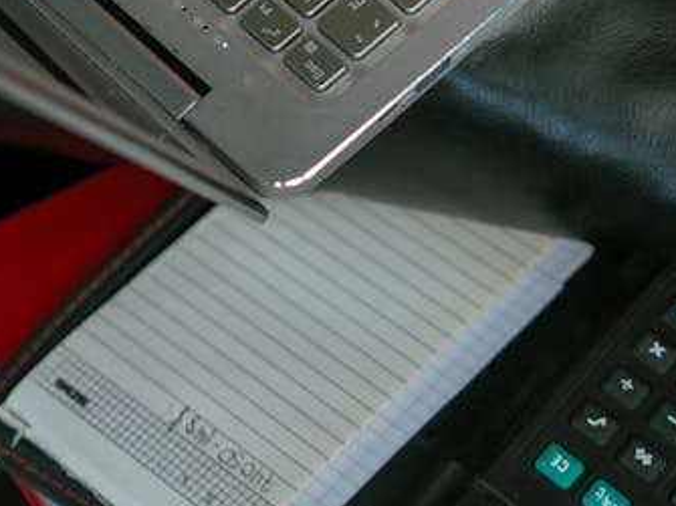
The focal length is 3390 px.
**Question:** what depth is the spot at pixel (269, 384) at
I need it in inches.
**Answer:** Approx. 32.7 inches

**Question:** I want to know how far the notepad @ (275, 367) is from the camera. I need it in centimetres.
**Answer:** Approx. 83.3 centimetres

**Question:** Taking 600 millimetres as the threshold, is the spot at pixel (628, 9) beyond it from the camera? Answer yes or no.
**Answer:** Yes

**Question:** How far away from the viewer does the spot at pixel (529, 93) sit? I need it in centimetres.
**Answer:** Approx. 81.3 centimetres

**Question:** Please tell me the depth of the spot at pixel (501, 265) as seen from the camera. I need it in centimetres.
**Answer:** Approx. 85.0 centimetres

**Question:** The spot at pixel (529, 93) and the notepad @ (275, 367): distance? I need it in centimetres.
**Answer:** Approx. 9.5 centimetres

